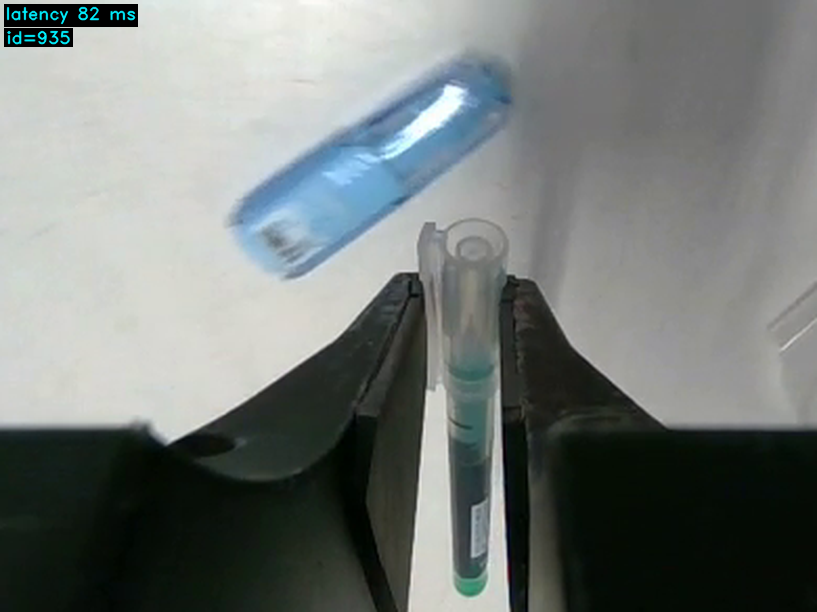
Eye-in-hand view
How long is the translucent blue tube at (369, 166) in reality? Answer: 87 mm
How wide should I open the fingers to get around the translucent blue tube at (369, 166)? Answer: 25 mm
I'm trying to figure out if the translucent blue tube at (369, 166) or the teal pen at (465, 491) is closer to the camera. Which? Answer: The teal pen
